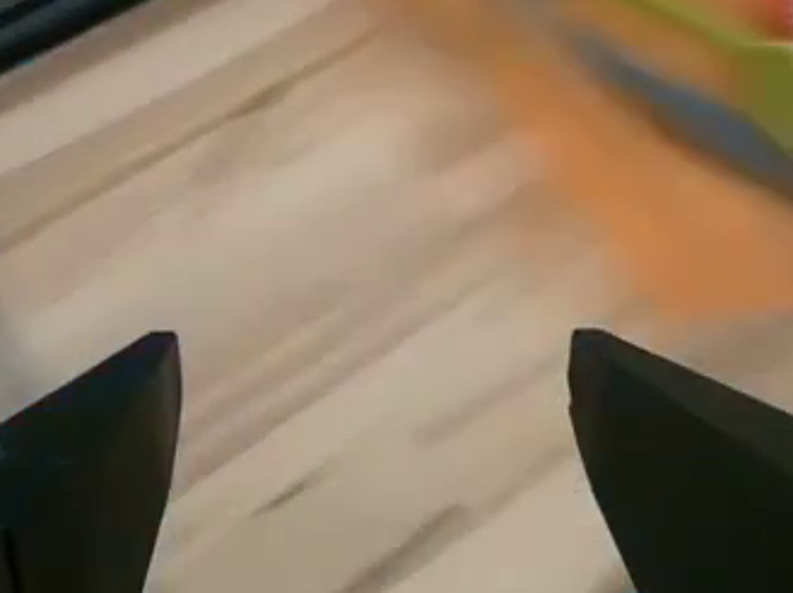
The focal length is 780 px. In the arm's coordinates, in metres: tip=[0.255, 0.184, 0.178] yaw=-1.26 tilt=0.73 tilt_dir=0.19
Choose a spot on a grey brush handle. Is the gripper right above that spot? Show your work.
Grey brush handle: pixel (697, 119)
Where the gripper would land: (287, 476)
Error right in the image ≈ 0.175 m
Error up in the image ≈ 0.146 m
Image right, in the arm's axes = (cos(yaw), sin(yaw)) = (cos(-1.26), sin(-1.26)) = (0.306, -0.952)
Image up, in the arm's axes = (-sin(yaw), cos(yaw)) = (0.952, 0.306)
Move = error right × image right + error up × image up = 0.175 × (0.306, -0.952) + 0.146 × (0.952, 0.306) = (0.193, -0.122) m
Goal = tip + move = (0.255, 0.184) + (0.193, -0.122) = (0.448, 0.062) m
Length of the move = √(0.193² + (-0.122)²) = 0.228 m
Lined up (within 0.02 m)? 0.228 ≥ 0.02, so no
